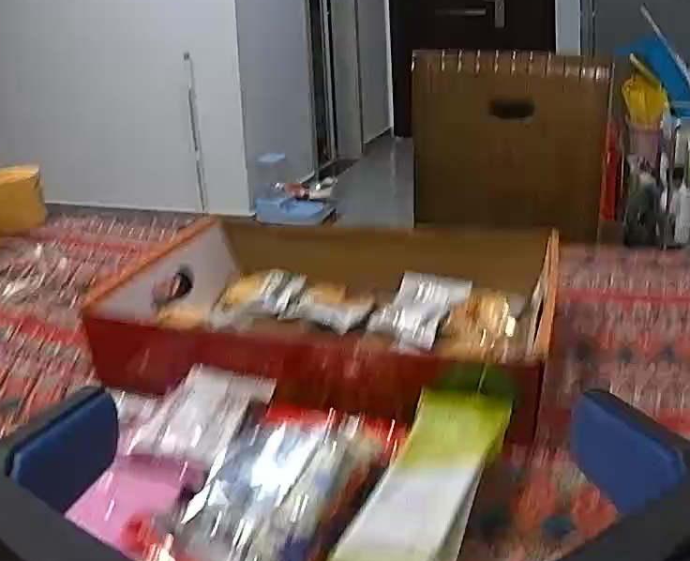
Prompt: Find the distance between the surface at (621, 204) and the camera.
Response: 244.6 centimeters

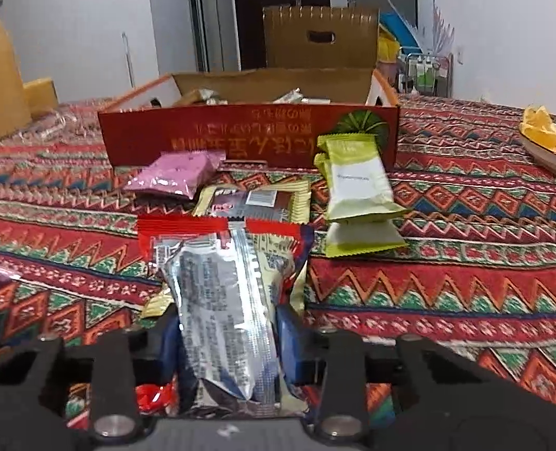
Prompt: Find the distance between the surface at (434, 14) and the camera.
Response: 208.2 centimeters

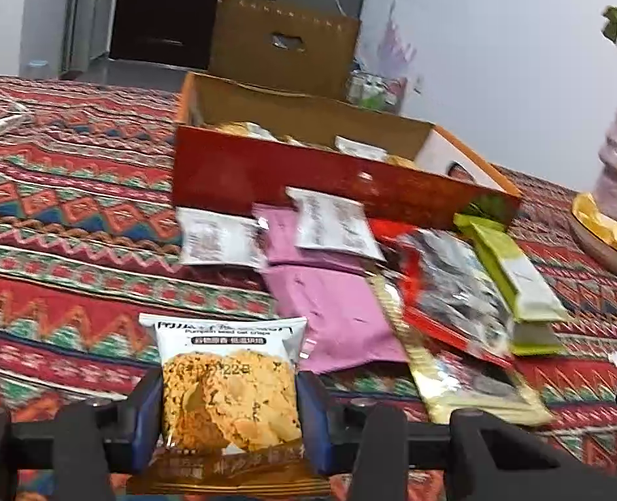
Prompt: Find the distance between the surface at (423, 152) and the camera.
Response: 64.4 centimeters

